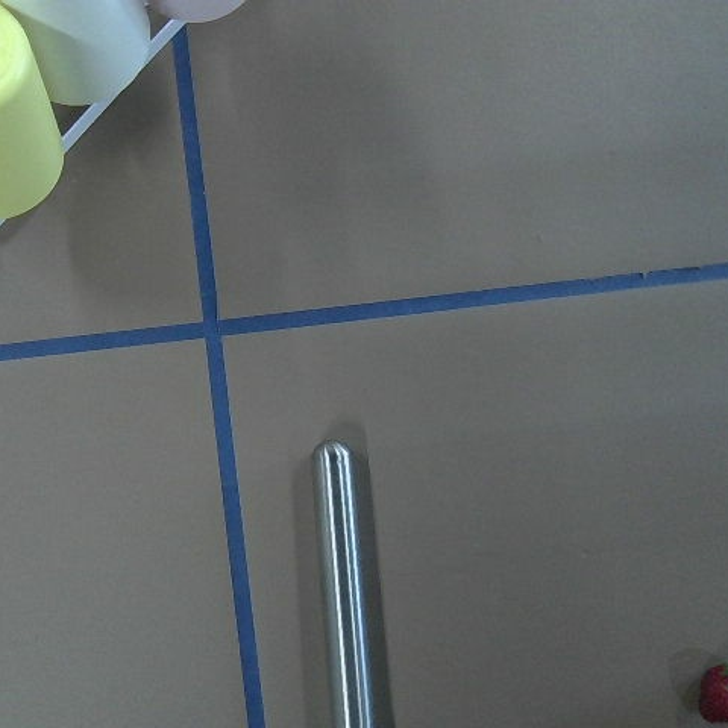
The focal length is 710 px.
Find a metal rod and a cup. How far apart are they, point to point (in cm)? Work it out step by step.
Metal rod: pixel (346, 630), depth ≈ 39.7 cm
Cup: pixel (90, 44), depth ≈ 31.5 cm
Offset in the image plane ≈ 31.7 cm
Depth offset = 39.7 − 31.5 = 8.2 cm
Distance = √(offset in the image plane² + depth offset²) = √(31.7² + 8.2²) = 32.7 cm
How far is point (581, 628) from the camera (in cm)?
41.5
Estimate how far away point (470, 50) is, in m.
0.438
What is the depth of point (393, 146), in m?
0.433
